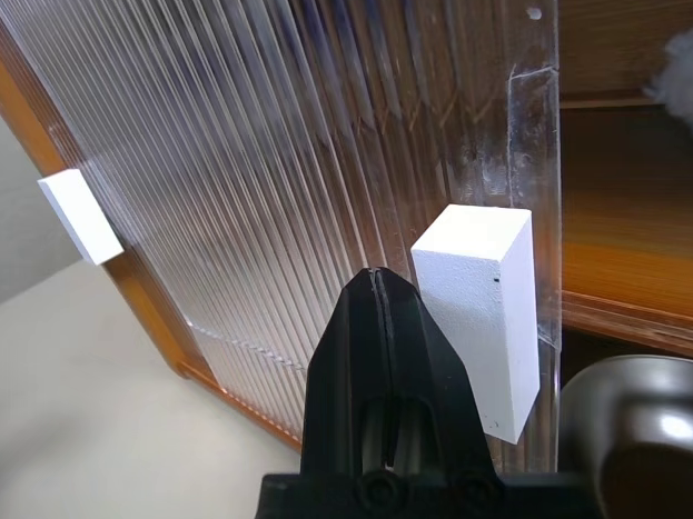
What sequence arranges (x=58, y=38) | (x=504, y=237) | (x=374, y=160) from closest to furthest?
(x=504, y=237) → (x=374, y=160) → (x=58, y=38)

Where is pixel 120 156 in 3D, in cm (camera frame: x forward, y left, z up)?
(21.5, 11.3, 5.2)

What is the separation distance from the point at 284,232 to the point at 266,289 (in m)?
0.041

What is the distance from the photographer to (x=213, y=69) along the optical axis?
147 millimetres

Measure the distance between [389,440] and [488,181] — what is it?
0.215 ft

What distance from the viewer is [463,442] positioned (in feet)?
0.216

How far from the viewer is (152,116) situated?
0.593 feet

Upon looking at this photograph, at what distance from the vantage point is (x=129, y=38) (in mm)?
164

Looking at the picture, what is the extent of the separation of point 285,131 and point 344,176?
0.095ft

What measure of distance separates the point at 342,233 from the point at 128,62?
0.370ft

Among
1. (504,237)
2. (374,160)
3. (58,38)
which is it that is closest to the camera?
(504,237)

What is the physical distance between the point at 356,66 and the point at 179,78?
77mm

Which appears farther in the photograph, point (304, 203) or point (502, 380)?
point (304, 203)

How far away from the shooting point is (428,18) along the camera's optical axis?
0.106 m

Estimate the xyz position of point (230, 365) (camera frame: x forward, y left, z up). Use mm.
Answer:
(268, 71, -65)

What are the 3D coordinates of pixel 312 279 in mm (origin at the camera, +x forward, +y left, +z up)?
(191, 15, -9)

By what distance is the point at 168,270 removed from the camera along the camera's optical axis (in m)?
0.252

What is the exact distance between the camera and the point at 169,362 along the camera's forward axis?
1.216 ft

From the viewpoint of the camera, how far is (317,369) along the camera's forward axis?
0.077 metres

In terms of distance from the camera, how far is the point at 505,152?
10.1cm

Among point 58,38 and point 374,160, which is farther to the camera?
point 58,38

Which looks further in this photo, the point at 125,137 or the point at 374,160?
the point at 125,137

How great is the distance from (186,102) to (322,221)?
70 millimetres
